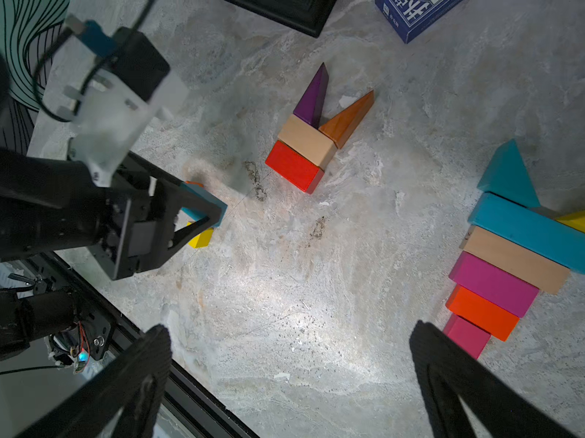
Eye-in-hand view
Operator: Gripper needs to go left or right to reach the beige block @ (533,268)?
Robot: right
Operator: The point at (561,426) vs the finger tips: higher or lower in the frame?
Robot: lower
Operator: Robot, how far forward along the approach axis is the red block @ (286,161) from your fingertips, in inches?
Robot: 8.3 inches
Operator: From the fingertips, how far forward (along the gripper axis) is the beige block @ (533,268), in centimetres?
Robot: 11.2 centimetres
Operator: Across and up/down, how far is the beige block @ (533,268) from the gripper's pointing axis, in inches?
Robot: right: 8.4 inches, then down: 1.8 inches
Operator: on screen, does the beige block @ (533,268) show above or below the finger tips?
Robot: above
